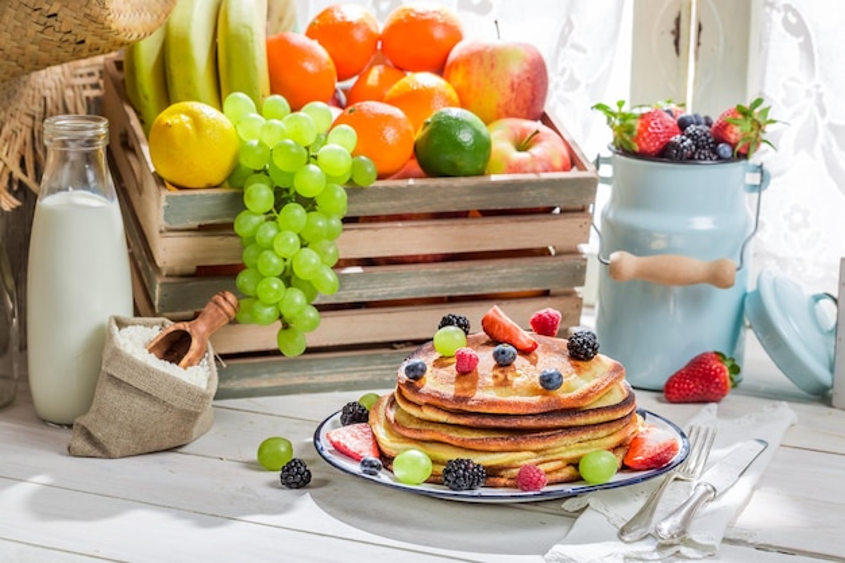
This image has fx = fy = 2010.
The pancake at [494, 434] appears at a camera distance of 1.35 metres.
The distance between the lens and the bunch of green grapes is 1.47 metres.
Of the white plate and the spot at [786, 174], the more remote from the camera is the spot at [786, 174].
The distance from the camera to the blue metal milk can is 1.56 metres.
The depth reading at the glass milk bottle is 1.49 metres.
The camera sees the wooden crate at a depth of 1.57 metres.
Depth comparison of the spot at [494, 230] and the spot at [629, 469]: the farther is the spot at [494, 230].
